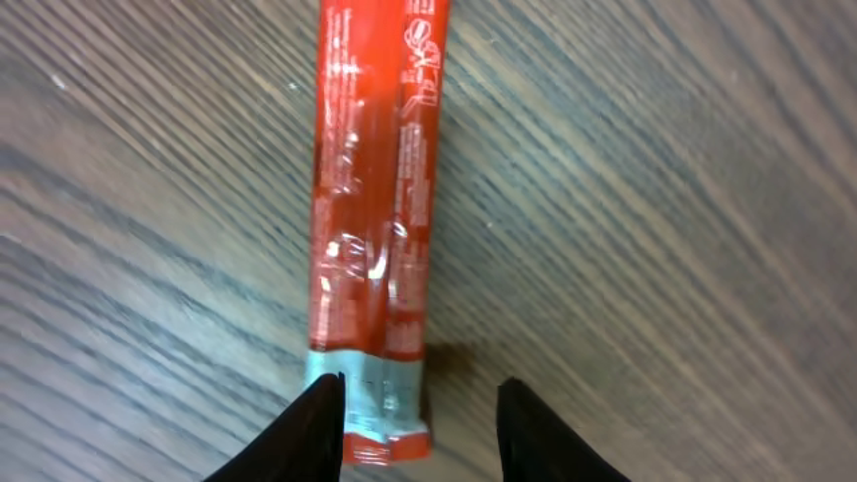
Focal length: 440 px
Determine whether the red stick packet is within 0.019 m of the end-effector fingertips. Write 1 for yes and 0 for no.

0

